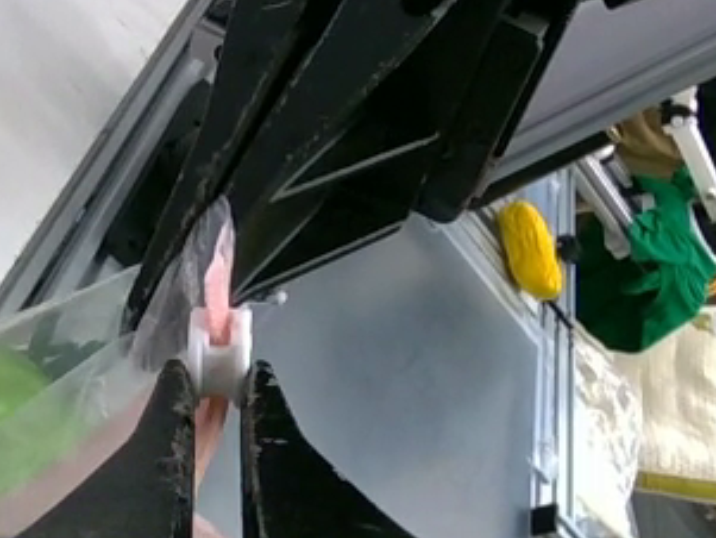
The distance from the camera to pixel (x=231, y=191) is 7.3in.
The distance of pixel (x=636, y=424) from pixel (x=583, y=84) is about 28.0in.
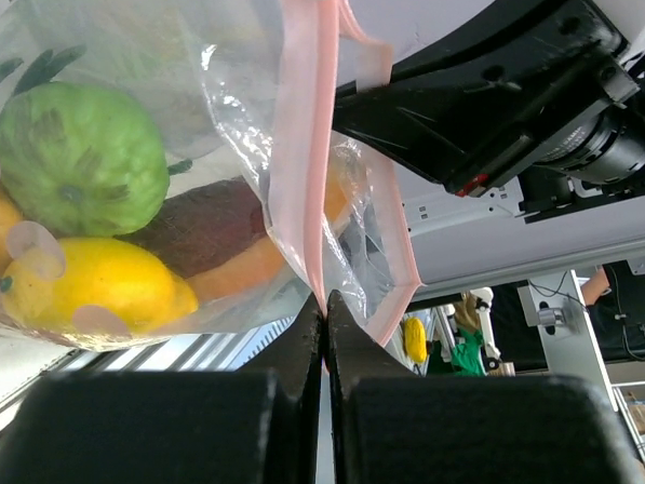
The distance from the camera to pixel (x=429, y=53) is 8.4in.
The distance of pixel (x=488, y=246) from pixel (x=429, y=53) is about 27.8in.
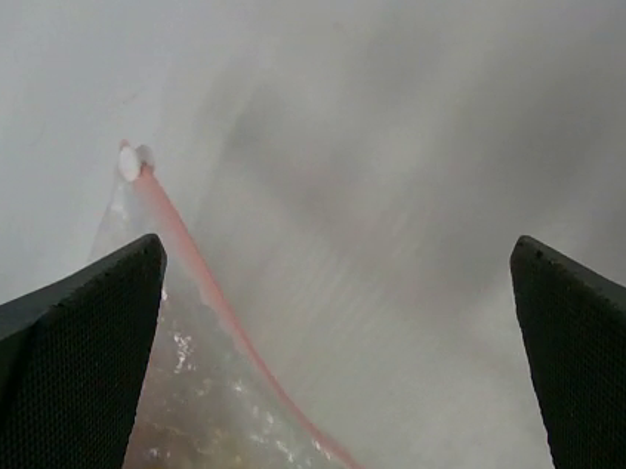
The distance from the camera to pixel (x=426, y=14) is 10.2in.
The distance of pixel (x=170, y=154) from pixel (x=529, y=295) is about 9.9in.
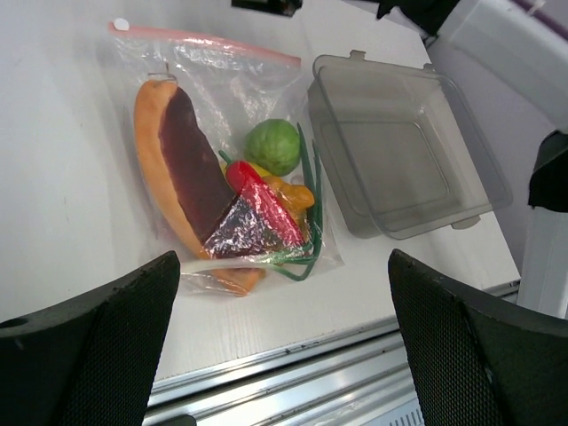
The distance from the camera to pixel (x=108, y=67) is 17.4in.
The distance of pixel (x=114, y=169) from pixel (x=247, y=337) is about 9.9in.
